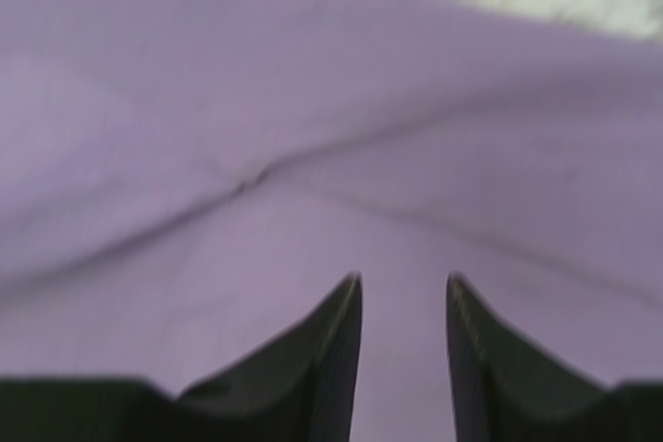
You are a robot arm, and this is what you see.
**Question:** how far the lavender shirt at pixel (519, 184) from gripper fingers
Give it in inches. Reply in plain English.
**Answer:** 4.7 inches from the fingertips.

